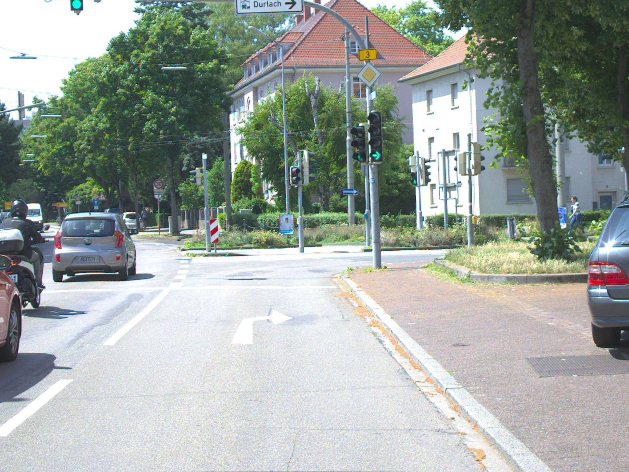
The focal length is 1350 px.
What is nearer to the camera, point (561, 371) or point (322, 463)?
point (322, 463)

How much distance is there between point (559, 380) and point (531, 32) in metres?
13.3

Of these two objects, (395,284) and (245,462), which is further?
(395,284)

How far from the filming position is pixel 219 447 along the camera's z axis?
8800mm

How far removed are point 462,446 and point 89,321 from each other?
426 inches

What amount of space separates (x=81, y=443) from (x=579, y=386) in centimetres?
440

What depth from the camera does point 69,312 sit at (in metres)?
20.3

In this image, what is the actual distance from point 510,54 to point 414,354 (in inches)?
424

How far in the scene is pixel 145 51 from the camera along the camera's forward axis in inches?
3082

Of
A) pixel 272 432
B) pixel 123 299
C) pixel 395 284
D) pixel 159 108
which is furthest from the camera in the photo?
pixel 159 108

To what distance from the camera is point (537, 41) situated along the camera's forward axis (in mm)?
23766

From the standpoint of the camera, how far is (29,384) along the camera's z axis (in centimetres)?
1197

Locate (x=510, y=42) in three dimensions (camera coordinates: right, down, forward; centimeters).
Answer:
(354, -347, 2440)

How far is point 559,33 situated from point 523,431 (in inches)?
687

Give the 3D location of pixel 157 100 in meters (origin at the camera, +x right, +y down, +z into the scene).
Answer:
(-8.85, -7.62, 75.87)

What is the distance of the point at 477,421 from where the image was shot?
9.79 meters

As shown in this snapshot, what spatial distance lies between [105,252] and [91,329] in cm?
1107

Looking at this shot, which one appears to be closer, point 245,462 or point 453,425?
point 245,462

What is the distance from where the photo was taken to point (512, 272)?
2281 cm

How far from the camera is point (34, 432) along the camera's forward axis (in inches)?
370

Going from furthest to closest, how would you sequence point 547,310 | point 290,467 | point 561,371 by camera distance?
point 547,310 > point 561,371 > point 290,467

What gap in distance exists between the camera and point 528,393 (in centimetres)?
1084

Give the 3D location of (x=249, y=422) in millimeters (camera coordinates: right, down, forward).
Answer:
(-478, 1350, 9822)
